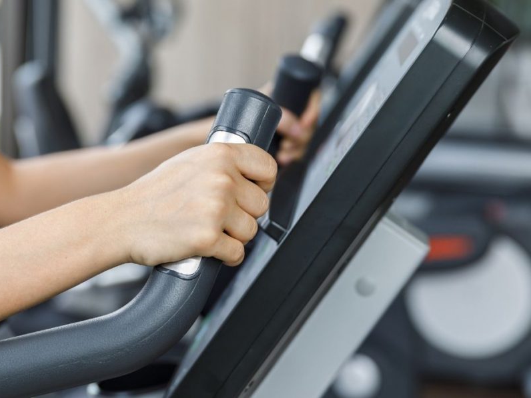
Along the camera's viewing axis, the black plastic cap at (248, 116) is 72.6 cm out.
By my estimate, the spot at pixel (189, 238) is 71.4 cm from the camera.
The segment joining the spot at pixel (189, 238) and the black plastic cap at (248, 116) has a length of 8.8 cm.
The spot at pixel (147, 248) has a depth from the camera of 72.4 cm.
The scene depth at the spot at pixel (195, 219) is 71.6 cm.
